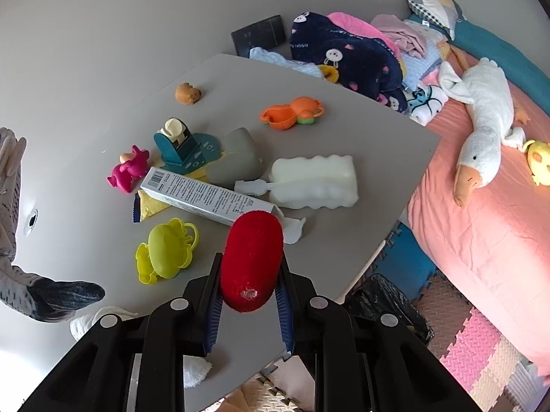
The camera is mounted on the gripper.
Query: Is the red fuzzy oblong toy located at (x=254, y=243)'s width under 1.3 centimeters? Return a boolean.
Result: false
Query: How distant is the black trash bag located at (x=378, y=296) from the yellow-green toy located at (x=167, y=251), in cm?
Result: approximately 70.6 centimeters
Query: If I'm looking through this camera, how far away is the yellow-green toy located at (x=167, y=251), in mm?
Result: approximately 197 millimeters
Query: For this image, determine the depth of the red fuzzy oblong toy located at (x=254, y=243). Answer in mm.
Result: approximately 98 millimeters
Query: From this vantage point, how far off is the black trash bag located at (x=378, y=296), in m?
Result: approximately 0.632 meters
